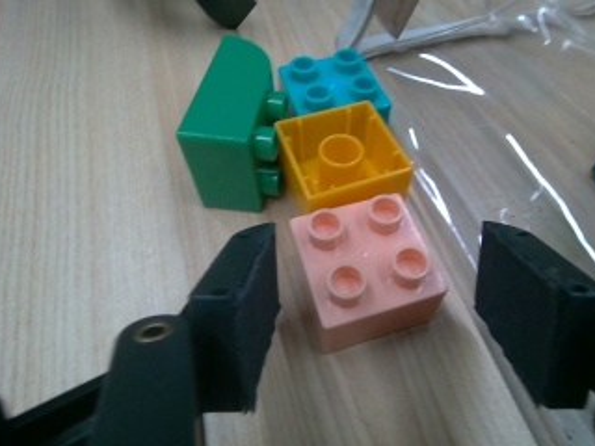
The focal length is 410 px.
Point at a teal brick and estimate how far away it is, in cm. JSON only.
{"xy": [335, 82], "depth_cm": 13.8}
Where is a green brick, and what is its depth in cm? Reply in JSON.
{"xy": [224, 140], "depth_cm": 10.6}
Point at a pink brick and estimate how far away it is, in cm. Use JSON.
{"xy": [369, 270], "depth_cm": 9.9}
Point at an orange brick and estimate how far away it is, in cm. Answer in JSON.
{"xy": [344, 153], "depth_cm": 12.1}
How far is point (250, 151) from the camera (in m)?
0.109
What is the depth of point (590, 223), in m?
0.132
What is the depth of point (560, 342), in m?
0.066
